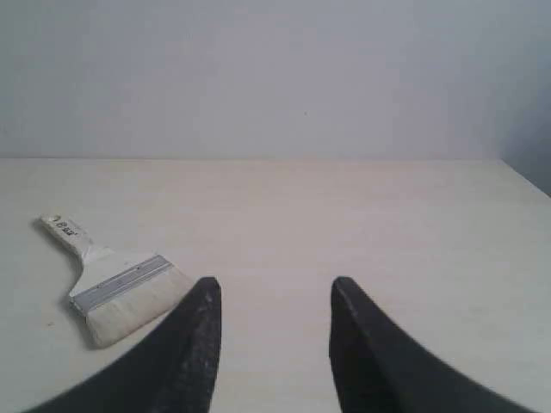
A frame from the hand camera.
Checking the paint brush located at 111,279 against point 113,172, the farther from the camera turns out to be point 113,172.
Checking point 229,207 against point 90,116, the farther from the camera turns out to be point 90,116.
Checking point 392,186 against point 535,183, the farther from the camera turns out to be point 535,183.
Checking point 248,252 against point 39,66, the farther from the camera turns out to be point 39,66.
